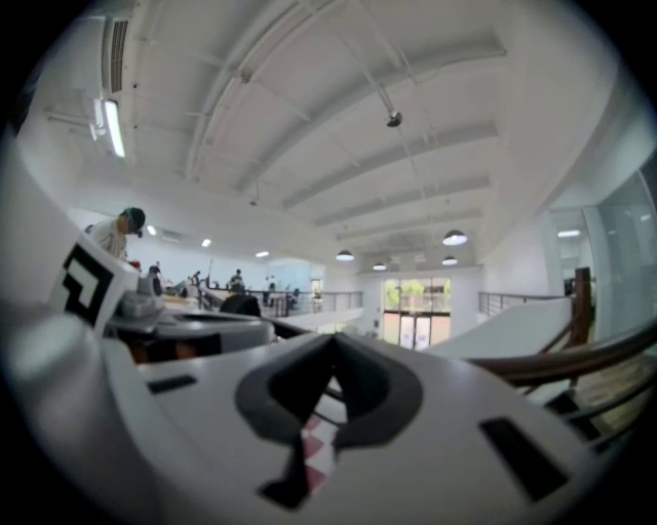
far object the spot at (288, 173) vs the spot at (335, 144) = the spot at (288, 173)
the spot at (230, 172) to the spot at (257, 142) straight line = 126 centimeters
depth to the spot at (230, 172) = 309 centimeters
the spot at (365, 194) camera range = 423 centimeters
